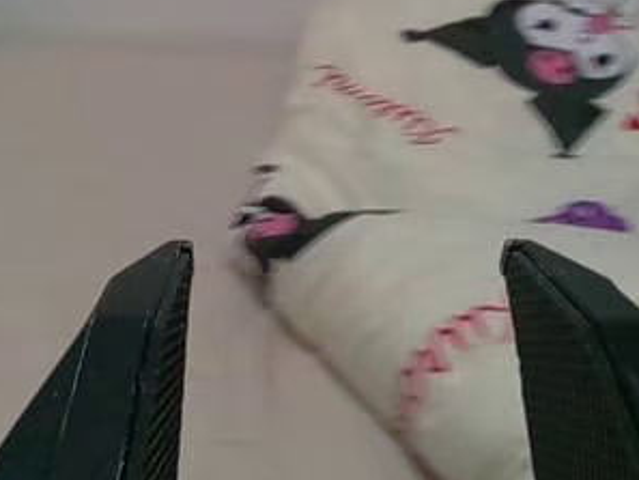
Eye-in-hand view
camera proximity the surface at 495,80 vs the surface at 250,334 - the surface at 250,334
depth reading for the surface at 480,369 - 47.5 centimeters
estimated 3D distance, the surface at 495,80 to the surface at 250,334 - 34.1 centimeters
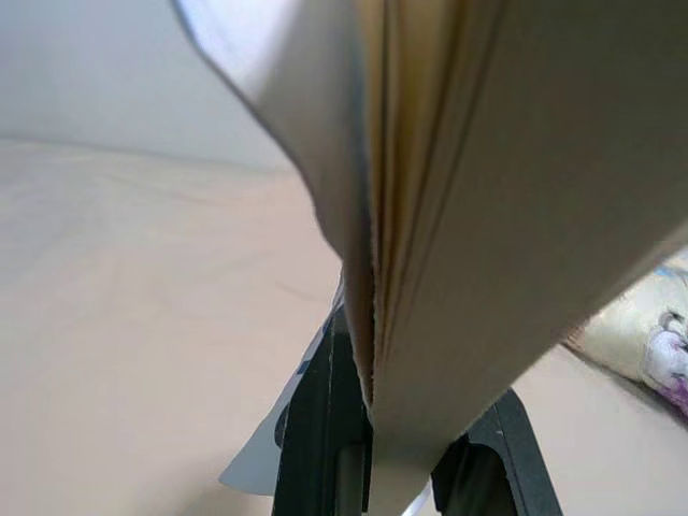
camera proximity the surface at 484,295 vs the surface at 109,160 - the surface at 484,295
depth reading for the surface at 420,447 - 7.2 centimeters
estimated 3D distance, the surface at 677,296 to the surface at 109,160 - 110.5 centimeters
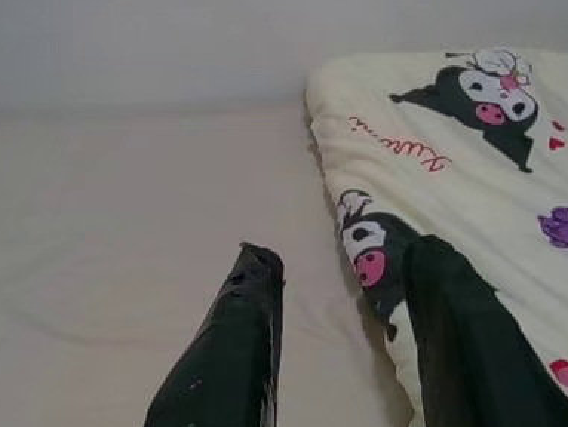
camera proximity the surface at 433,232 vs the surface at 49,160 - the surface at 433,232
depth reading for the surface at 291,131 - 93.4 centimeters
estimated 3D distance, the surface at 420,40 to the surface at 269,70 - 24.0 centimeters
